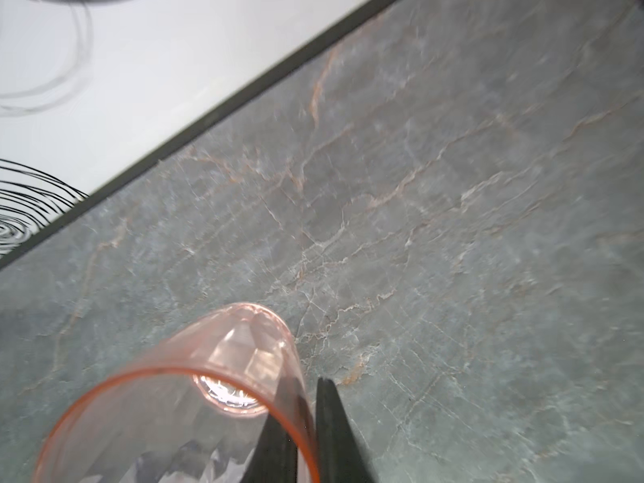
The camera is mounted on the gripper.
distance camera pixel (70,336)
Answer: Around 0.313 m.
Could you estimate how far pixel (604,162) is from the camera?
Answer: 0.195 m, roughly.
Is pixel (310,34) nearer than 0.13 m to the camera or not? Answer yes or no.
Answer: no
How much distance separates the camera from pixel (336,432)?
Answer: About 0.070 m.
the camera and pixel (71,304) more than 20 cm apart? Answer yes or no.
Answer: yes
